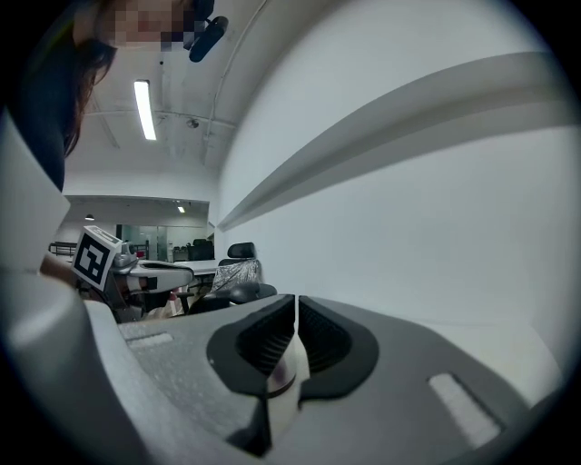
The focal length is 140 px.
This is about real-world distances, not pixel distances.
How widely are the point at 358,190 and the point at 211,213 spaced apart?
10.913 ft

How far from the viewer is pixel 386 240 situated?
1.312 feet

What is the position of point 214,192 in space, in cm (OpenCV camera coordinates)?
(-192.6, -91.6, 299.6)

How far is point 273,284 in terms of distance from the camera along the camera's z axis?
102.9 centimetres

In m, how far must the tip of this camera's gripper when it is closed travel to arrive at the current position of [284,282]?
0.863

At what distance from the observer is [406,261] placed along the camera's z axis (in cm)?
34.6

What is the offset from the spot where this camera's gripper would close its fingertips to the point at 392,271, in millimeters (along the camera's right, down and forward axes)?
(326, 81, 274)

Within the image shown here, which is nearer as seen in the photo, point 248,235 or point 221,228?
point 248,235

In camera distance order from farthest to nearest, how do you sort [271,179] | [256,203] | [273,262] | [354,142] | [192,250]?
[192,250] > [256,203] > [273,262] > [271,179] > [354,142]

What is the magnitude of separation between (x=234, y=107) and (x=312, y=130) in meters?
1.842

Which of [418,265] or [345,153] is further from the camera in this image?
[345,153]

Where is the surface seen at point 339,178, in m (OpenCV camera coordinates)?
(0.187, -0.215, 0.539)

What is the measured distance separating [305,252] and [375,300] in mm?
405

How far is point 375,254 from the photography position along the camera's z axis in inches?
16.98

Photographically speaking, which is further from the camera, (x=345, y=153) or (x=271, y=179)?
(x=271, y=179)

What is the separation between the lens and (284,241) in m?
0.888

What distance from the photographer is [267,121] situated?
31.31 inches

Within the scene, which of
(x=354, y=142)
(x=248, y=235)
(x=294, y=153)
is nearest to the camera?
(x=354, y=142)

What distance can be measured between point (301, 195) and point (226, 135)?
7.353 feet

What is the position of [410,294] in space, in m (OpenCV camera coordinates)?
(0.363, 0.202, 0.327)

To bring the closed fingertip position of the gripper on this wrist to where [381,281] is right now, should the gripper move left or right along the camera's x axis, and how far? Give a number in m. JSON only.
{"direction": "right", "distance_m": 0.308}

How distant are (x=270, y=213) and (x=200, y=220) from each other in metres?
6.183

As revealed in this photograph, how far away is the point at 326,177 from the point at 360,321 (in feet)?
2.007

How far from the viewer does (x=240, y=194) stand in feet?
3.954

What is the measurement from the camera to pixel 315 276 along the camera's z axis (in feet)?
2.215

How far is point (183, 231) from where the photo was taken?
17.014 feet

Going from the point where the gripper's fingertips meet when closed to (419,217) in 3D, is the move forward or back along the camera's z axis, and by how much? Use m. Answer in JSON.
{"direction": "forward", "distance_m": 0.206}
